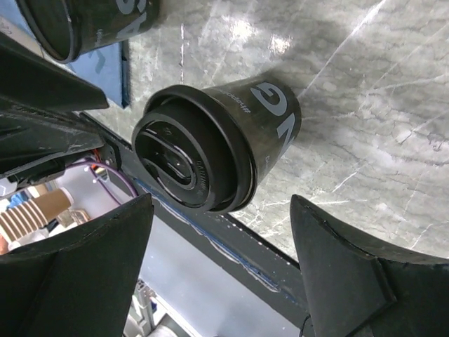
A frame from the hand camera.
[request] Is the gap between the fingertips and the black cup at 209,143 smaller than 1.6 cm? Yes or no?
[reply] No
